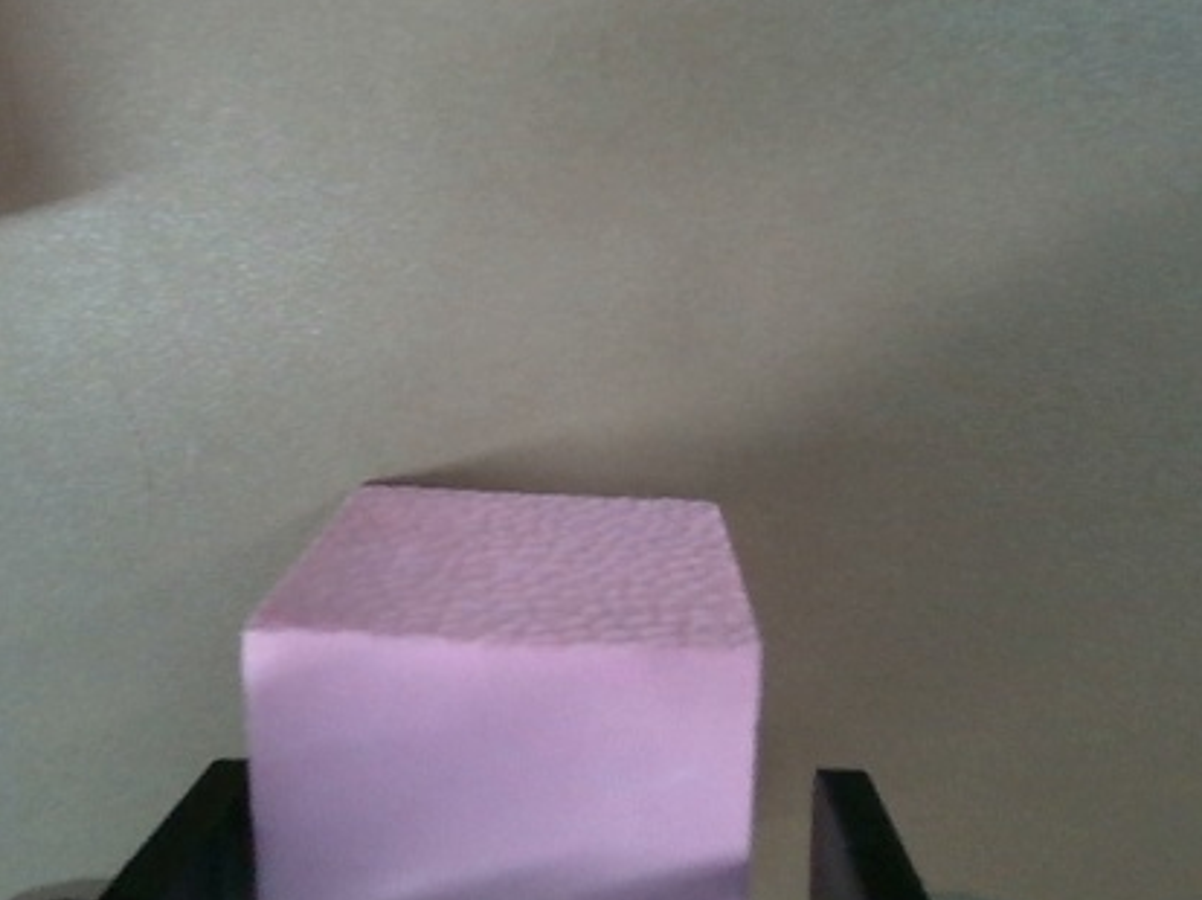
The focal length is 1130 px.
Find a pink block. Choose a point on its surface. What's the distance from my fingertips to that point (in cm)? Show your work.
Where the fingertips would meet: pixel (539, 841), depth ≈ 16.4 cm
Pink block: pixel (500, 686), depth ≈ 12.9 cm
Forward = object depth − fingertip depth = 12.9 − 16.4 = -3.5 cm
Right of the fingertips ≈ -0.2 cm
Down from the fingertips ≈ -3.1 cm
Total distance = √(forward² + right² + down²) = √((-3.5)² + (-0.2)² + (-3.1)²) = 4.7 cm
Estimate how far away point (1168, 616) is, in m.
0.189
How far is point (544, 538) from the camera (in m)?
0.163
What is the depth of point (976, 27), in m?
0.168
